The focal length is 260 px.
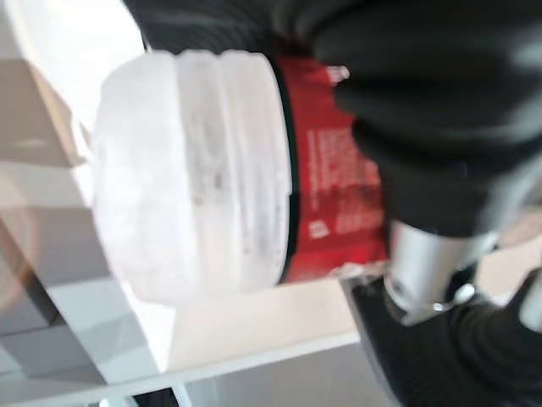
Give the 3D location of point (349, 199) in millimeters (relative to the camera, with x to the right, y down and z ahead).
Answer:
(20, -5, 74)

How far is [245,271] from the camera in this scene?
74 millimetres

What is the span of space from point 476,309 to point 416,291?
0.10 metres

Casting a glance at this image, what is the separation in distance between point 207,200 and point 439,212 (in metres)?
0.06

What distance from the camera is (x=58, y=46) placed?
12.4 cm

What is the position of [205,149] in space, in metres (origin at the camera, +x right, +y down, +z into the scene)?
(-0.017, -0.016, 0.062)

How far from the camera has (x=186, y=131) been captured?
0.06 meters

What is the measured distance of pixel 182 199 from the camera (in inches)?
2.46

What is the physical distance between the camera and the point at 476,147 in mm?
51

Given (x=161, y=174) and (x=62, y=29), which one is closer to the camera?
(x=161, y=174)

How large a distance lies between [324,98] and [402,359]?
0.15 metres

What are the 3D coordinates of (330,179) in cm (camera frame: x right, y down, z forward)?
(1.4, -1.1, 7.1)

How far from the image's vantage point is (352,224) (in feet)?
0.25

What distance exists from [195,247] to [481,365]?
15.6 cm

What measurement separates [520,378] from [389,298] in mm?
92

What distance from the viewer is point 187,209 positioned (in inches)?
2.49

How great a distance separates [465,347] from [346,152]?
0.14m

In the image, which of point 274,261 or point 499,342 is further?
point 499,342

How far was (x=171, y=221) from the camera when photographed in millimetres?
63

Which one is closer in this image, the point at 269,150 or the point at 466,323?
the point at 269,150

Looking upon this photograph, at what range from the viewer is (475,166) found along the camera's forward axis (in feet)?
0.17
